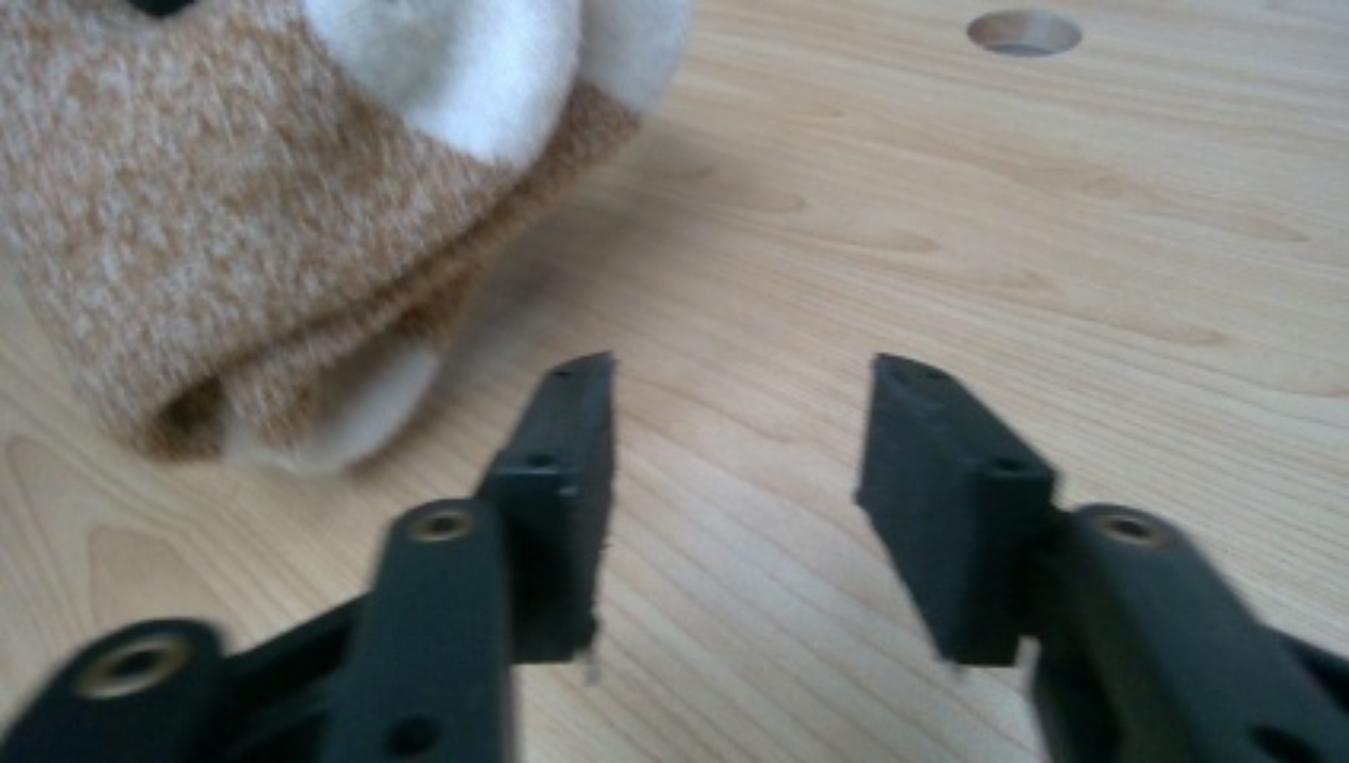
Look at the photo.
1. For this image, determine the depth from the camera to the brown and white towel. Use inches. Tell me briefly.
Somewhere near 5.7 inches.
